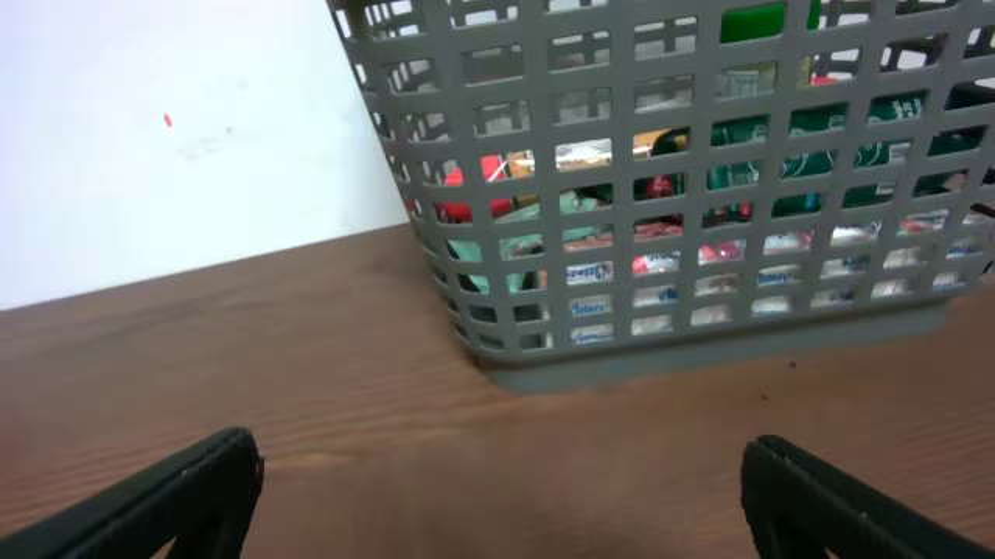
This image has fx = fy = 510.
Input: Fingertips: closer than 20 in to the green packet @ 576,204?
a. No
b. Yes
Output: b.
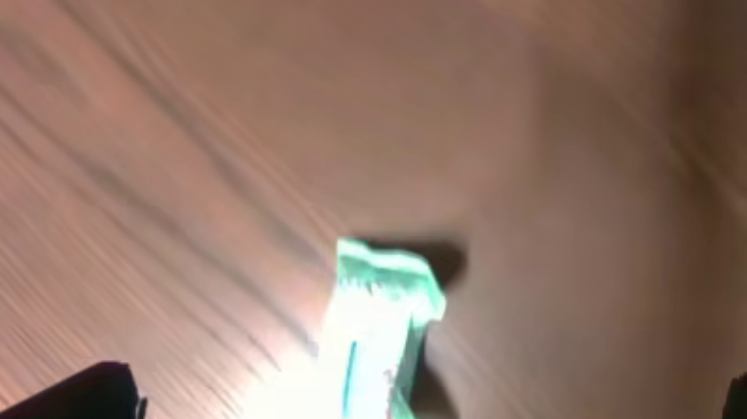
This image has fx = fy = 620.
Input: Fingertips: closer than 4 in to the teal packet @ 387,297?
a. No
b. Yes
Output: a.
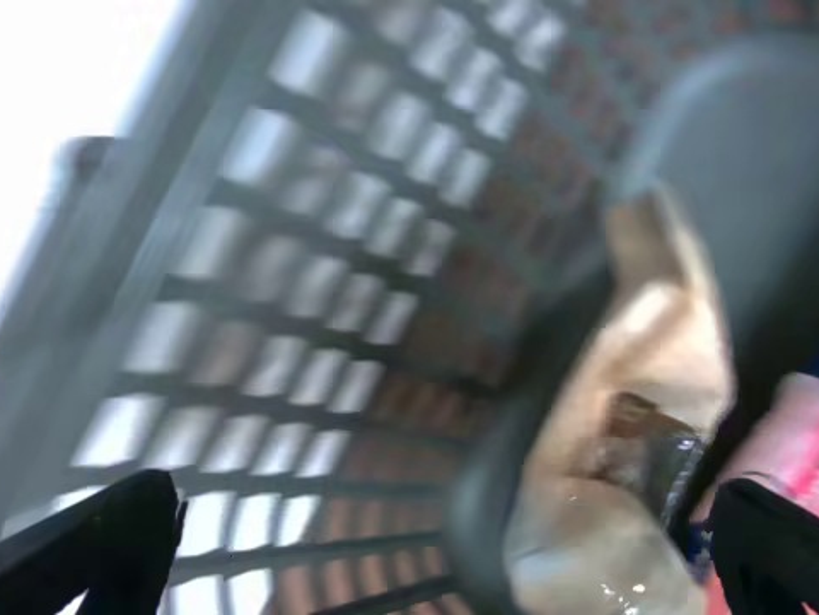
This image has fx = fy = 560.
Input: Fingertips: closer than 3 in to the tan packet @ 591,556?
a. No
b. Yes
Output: a.
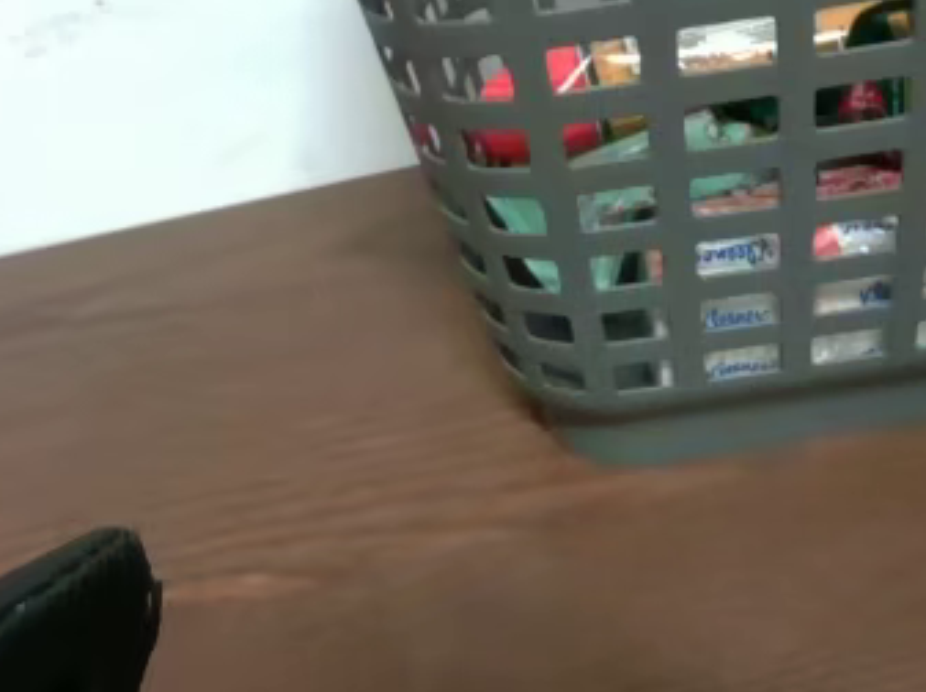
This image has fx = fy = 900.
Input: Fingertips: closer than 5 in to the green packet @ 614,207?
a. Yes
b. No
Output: b.
